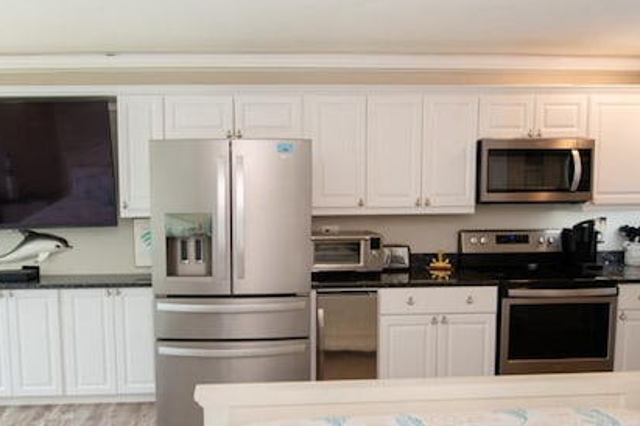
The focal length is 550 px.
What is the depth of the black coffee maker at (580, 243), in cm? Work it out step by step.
Edge pixels: (583, 220), (582, 274)
Physical size ≈ 40.0 cm
Size in pixels = √((583 - 582)² + (274 - 220)²) = 54 px
Depth = focal length · physical size / size in pixels = 550 · 40.0 / 54 = 407.4 cm
